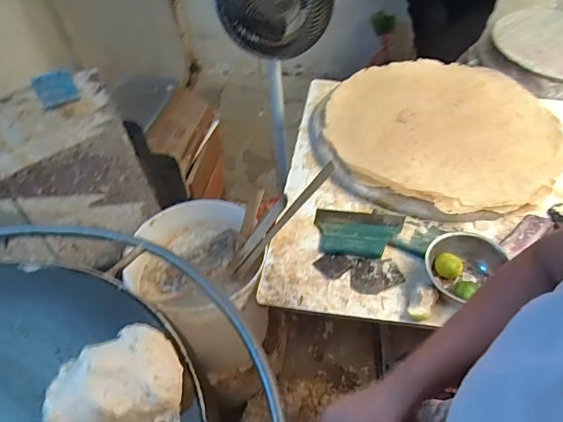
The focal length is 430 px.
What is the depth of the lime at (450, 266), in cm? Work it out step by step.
Edges: (433, 266), (464, 266)
Physical size ~ 6.2 cm
Apparent size = 464 - 433 = 31 px
Distance = focal length * physical size / apparent size = 430 * 6.2 / 31 = 86.0 cm
